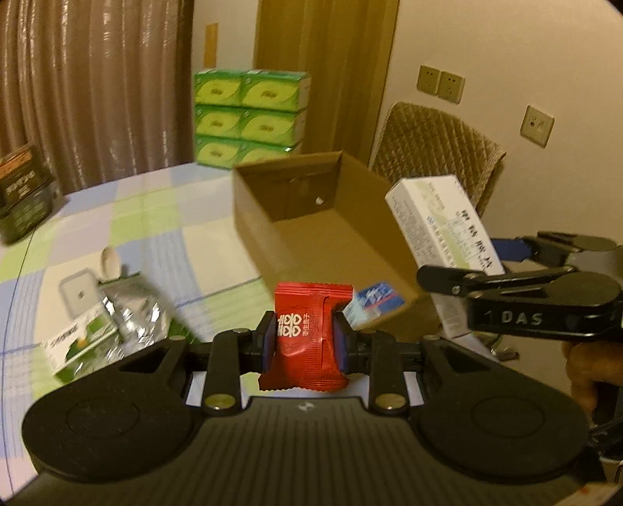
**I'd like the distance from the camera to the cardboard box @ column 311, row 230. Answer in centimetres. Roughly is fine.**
52 cm

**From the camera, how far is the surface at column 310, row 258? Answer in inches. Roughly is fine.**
18 in

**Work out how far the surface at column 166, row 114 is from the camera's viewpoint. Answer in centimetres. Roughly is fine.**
123 cm

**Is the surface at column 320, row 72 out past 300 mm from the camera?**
Yes

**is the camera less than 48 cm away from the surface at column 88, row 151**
No

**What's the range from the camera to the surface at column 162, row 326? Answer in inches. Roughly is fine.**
11 in

